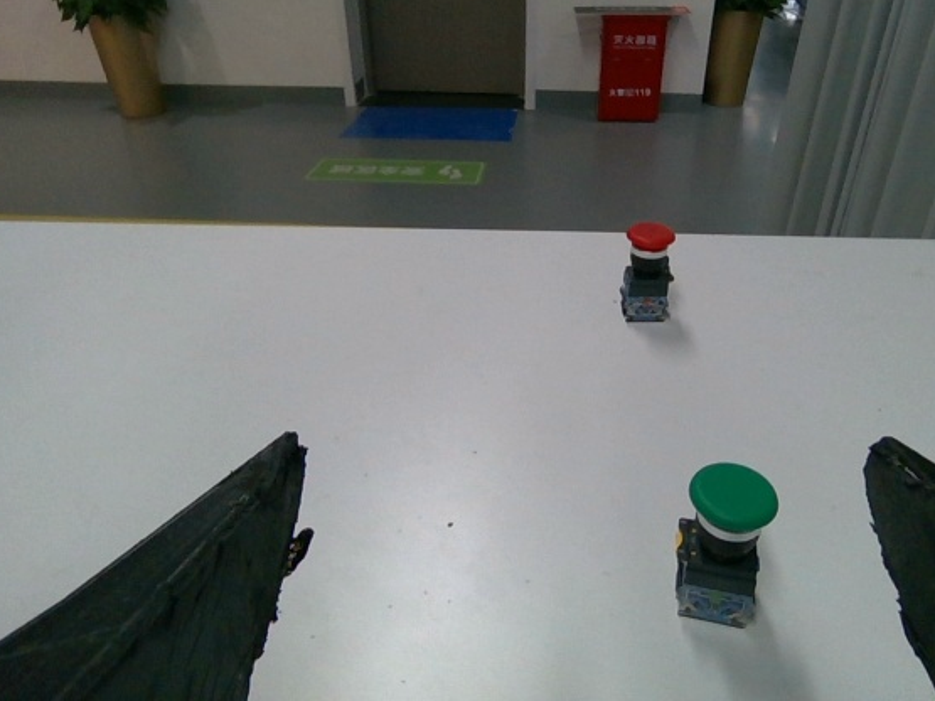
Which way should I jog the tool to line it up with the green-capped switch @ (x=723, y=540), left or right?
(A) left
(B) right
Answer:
B
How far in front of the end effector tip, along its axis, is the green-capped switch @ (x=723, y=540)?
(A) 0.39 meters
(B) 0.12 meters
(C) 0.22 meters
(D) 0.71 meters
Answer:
B
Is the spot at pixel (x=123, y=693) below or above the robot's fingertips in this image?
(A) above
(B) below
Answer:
B
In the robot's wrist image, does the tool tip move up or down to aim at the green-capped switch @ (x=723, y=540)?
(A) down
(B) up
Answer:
A
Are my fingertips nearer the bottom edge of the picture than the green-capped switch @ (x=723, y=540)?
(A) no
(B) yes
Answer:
A
